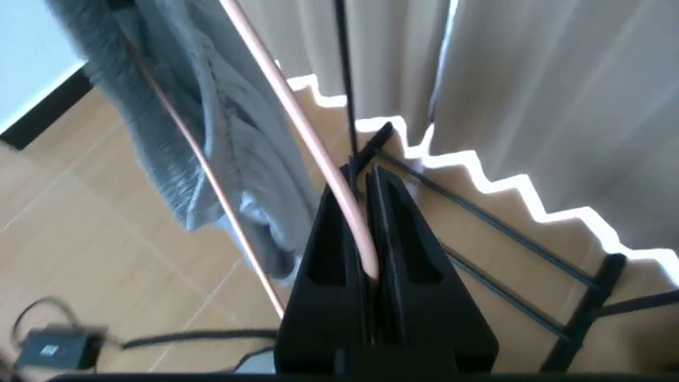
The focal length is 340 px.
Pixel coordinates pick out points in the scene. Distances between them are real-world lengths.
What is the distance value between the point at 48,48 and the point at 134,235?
2.611ft

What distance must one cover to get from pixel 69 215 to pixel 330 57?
41.24 inches

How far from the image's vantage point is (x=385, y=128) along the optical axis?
1.141 m

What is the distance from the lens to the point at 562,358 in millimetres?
801

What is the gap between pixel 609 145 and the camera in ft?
2.215

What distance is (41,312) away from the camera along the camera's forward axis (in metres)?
1.051

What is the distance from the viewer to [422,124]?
96.0 centimetres

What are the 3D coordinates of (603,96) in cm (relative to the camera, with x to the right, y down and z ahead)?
(45.8, -16.8, 59.6)

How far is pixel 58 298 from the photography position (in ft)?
3.481

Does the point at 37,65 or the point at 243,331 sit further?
the point at 37,65

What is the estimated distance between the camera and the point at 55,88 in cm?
133.3

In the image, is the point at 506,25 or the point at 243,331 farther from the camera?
the point at 243,331

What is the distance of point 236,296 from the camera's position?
3.263ft

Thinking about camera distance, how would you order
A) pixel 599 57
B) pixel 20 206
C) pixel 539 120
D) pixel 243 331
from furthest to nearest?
1. pixel 20 206
2. pixel 243 331
3. pixel 539 120
4. pixel 599 57

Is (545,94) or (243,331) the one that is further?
(243,331)

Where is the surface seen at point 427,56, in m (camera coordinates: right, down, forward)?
(0.189, -0.293, 0.745)

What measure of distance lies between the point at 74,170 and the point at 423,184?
1.262 metres

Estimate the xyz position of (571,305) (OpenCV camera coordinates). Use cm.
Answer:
(58.1, 28.2, 86.1)

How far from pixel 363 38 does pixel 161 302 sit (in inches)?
36.63

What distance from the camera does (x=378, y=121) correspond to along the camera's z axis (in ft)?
3.701

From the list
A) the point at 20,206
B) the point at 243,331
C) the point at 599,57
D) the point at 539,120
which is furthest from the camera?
the point at 20,206

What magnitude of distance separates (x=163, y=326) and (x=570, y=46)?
116.6 centimetres

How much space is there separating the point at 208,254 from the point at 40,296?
1.833ft
